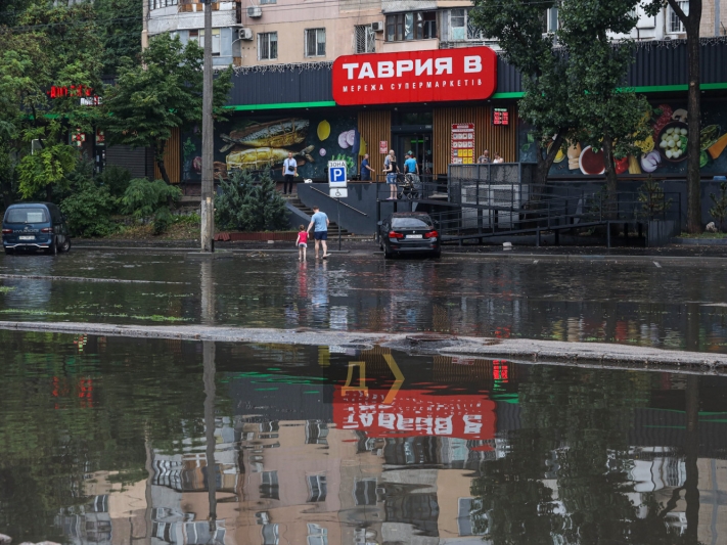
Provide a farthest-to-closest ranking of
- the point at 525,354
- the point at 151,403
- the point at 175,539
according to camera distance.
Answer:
the point at 525,354 → the point at 151,403 → the point at 175,539

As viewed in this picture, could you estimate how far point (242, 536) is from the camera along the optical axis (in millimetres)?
6266

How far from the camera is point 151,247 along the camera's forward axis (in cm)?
4013

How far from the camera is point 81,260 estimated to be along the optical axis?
3357cm

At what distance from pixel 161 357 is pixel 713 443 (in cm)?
719

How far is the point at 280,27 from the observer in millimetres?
51189

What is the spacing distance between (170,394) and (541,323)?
7.49 metres

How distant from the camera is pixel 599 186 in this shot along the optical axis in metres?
39.5

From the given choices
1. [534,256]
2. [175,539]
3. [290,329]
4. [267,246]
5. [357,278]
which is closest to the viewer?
[175,539]

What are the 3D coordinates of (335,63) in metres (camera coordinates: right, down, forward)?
(-1.14, -8.64, 44.69)

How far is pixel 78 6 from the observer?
1996 inches

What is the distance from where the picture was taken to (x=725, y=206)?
118 feet

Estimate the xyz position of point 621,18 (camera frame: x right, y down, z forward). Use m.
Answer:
(8.53, -8.39, 35.71)

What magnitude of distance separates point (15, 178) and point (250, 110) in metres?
10.8

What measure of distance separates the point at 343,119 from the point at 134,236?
1037cm

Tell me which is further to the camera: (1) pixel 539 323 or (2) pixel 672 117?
(2) pixel 672 117

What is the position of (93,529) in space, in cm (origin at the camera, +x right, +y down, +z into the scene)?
(-160, 152, 641)

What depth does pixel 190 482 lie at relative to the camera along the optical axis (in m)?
7.43

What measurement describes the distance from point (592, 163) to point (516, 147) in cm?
330

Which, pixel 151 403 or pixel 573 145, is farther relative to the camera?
pixel 573 145

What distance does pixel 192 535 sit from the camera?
6.30 m

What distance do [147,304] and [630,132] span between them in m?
21.2

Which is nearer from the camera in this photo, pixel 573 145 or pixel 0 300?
pixel 0 300
